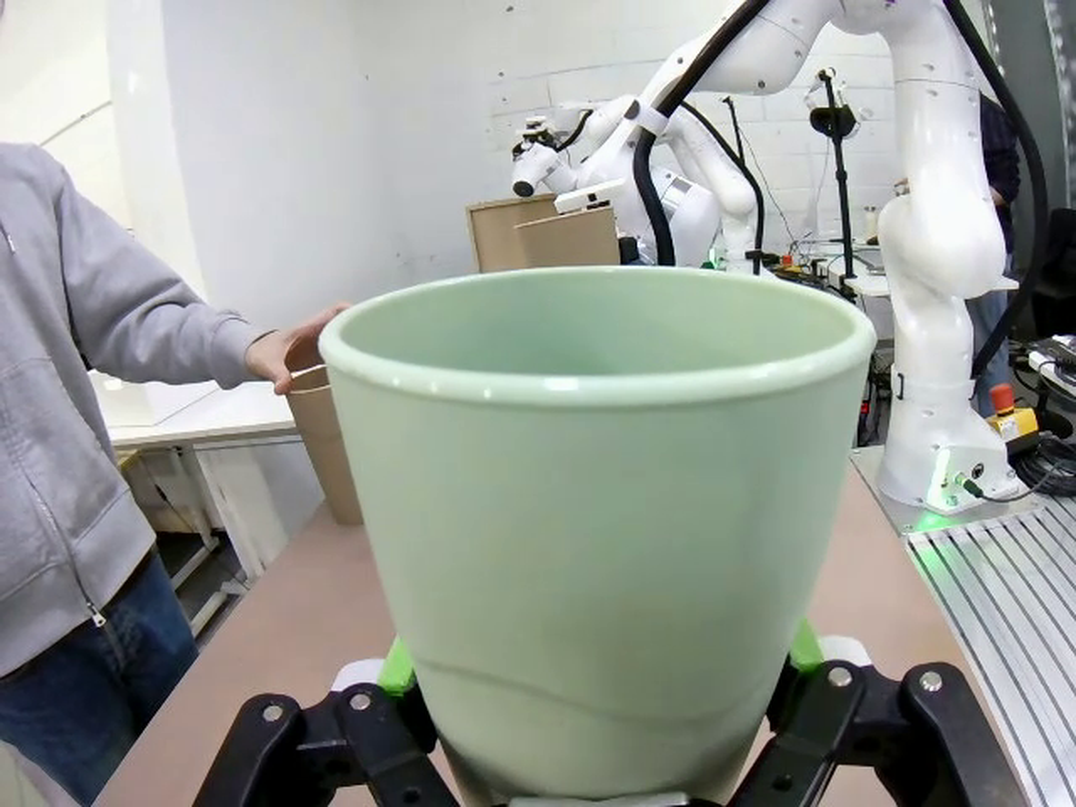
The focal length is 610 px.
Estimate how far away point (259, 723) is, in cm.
8.9
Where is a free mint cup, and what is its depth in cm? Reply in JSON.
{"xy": [599, 454], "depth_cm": 6.2}
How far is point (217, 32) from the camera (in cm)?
158.7
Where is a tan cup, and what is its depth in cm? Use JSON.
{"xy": [308, 399], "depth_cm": 57.3}
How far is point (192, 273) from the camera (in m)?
1.65
